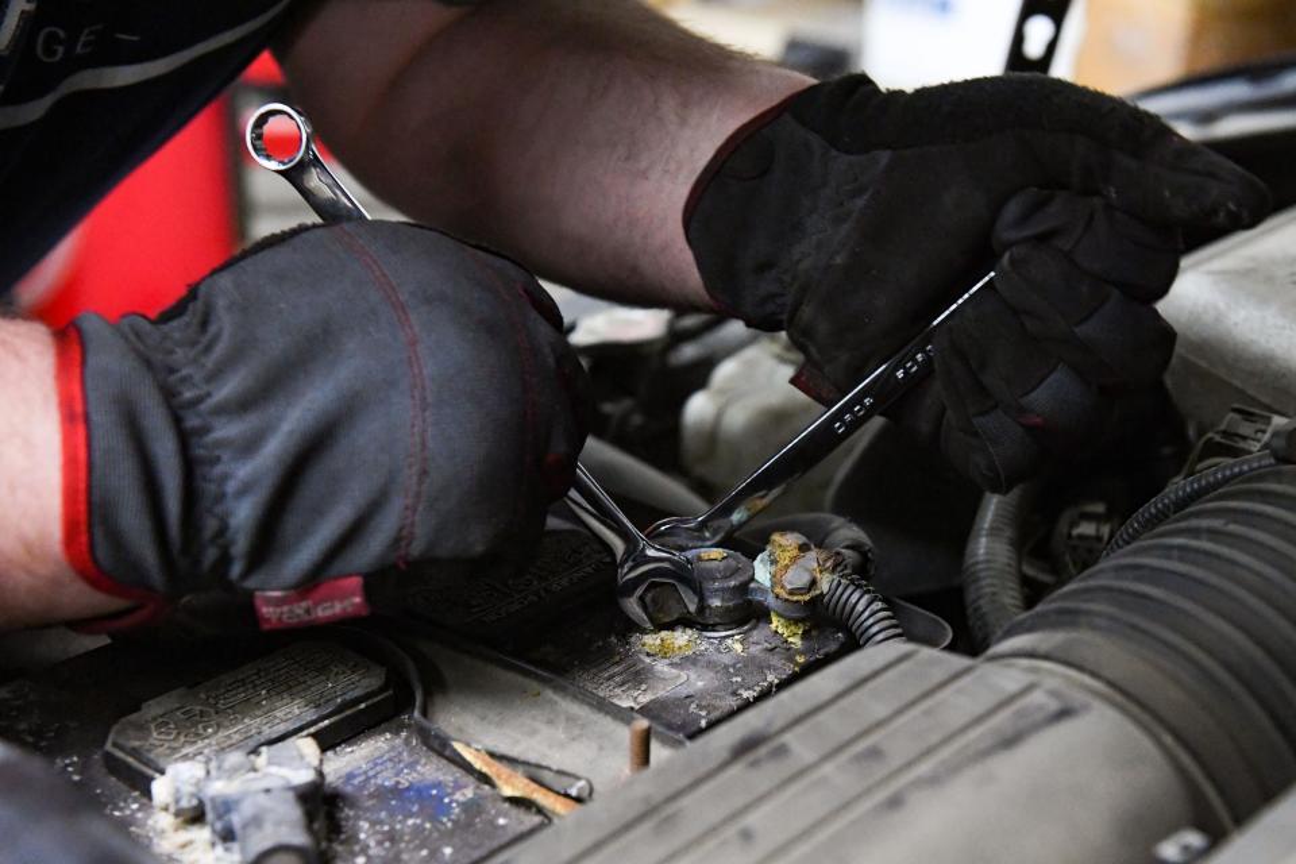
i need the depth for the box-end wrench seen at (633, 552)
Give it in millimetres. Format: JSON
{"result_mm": 615}

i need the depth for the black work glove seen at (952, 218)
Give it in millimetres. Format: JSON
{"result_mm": 621}

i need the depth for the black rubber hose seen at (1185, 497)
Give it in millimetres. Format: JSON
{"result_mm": 605}

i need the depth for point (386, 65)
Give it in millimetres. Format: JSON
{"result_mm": 842}

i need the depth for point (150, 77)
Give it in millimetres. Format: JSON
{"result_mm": 800}

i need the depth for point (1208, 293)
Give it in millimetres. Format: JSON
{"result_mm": 740}

